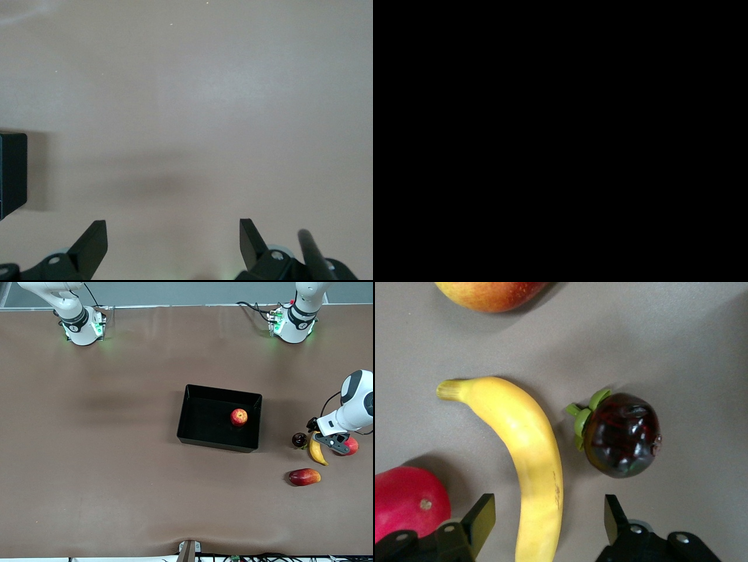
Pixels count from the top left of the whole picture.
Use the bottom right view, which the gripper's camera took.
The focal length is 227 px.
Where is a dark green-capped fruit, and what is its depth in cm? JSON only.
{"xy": [623, 435], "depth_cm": 14.9}
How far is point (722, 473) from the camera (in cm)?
20.9
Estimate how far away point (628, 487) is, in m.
0.212
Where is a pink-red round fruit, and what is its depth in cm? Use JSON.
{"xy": [404, 501], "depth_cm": 15.9}
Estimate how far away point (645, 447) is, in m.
0.150
